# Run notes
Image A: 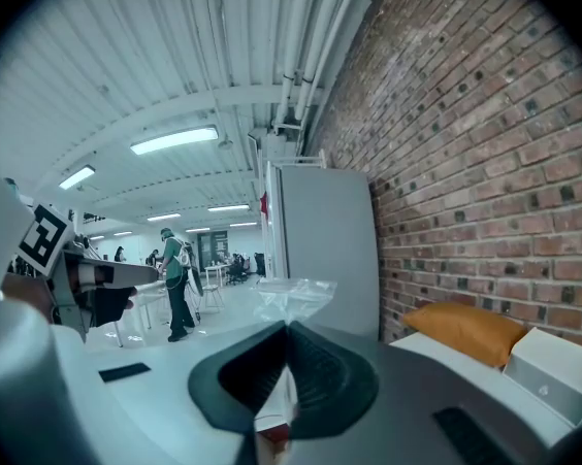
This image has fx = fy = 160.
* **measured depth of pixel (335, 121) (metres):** 1.22
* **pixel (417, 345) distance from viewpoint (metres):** 0.34
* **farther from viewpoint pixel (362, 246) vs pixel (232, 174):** pixel (232, 174)
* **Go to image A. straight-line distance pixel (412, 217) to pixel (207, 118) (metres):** 2.50
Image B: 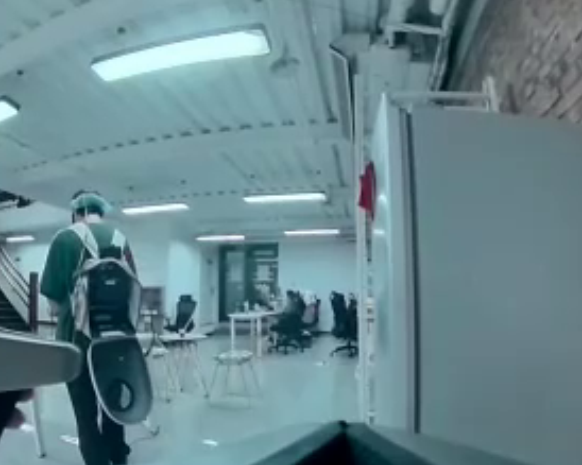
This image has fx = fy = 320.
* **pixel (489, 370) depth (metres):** 0.51
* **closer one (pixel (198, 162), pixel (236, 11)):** pixel (236, 11)
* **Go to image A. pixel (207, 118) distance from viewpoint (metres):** 1.72
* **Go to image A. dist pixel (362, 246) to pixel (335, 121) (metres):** 1.18
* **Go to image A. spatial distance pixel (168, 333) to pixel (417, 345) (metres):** 2.86
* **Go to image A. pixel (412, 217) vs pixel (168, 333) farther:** pixel (168, 333)
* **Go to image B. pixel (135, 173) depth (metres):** 4.27
